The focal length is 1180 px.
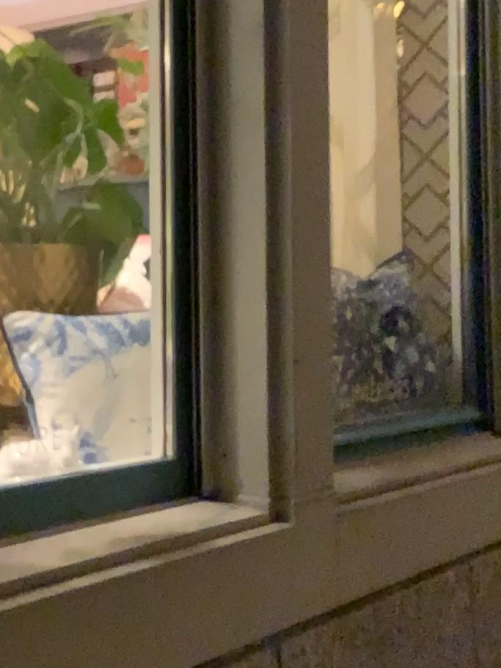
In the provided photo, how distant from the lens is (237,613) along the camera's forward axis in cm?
156

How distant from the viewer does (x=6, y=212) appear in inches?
79.6

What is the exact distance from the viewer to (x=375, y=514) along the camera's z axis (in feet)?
6.09

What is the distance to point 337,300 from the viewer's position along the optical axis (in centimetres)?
232

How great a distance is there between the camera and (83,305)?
2043mm

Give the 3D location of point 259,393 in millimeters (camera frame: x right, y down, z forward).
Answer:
(13, 83, 1666)

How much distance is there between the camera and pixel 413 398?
95.5 inches

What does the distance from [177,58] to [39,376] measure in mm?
515

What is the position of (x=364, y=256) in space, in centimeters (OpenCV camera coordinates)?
(27, -19, 284)

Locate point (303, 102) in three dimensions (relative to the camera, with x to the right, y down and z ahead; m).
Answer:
(0.08, -0.33, 1.65)

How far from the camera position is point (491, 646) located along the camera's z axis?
218 centimetres

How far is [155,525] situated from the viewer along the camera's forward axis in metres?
1.52

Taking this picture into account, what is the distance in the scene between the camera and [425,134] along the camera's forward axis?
8.97 ft
